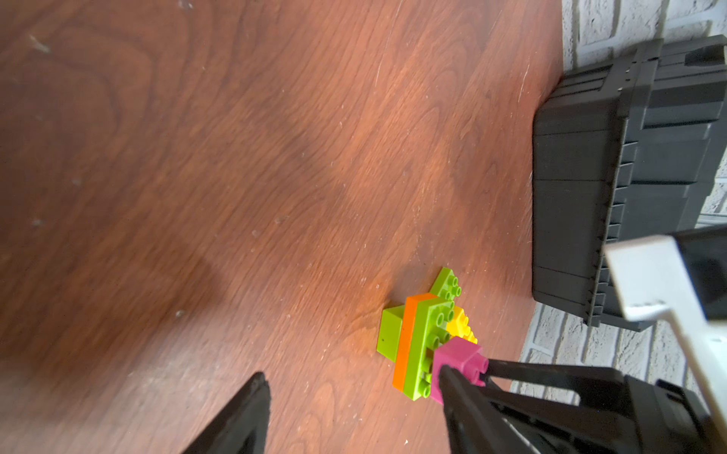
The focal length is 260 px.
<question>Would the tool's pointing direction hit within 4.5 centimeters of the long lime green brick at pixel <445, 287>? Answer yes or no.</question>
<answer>no</answer>
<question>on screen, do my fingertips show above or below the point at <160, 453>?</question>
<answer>above</answer>
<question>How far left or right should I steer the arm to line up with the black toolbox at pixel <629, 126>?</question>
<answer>right by 31.6 centimeters</answer>
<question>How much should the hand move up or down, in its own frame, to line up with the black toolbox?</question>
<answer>up by 5.9 centimeters</answer>
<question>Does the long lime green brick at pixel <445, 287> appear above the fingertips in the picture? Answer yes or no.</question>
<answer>yes</answer>
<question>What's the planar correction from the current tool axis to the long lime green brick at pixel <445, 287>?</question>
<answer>right by 8.3 centimeters / down by 6.4 centimeters</answer>
